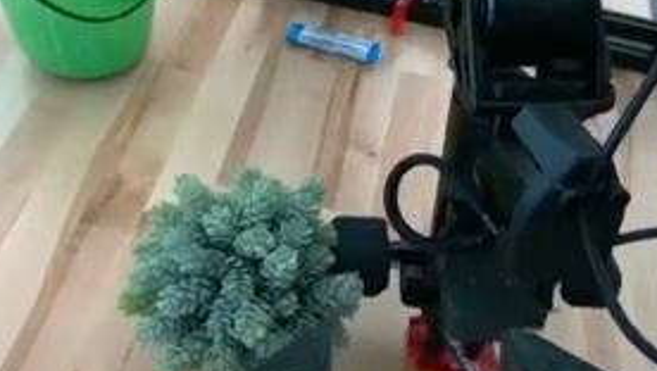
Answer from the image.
### Need depth of the spot at pixel x=374, y=246 from the camera. A rough figure will do.
Close to 482 millimetres.

### Need to know how much deeper the spot at pixel x=186, y=1 is than the spot at pixel x=591, y=179. A rough figure will do.
Around 434 millimetres deeper.

### Depth estimate for the spot at pixel x=72, y=93, please. A rough figure will do.
686 millimetres, roughly.

### Which of the spot at pixel x=393, y=286 and the spot at pixel x=601, y=181 is the camera farther from?
I'd go with the spot at pixel x=393, y=286.

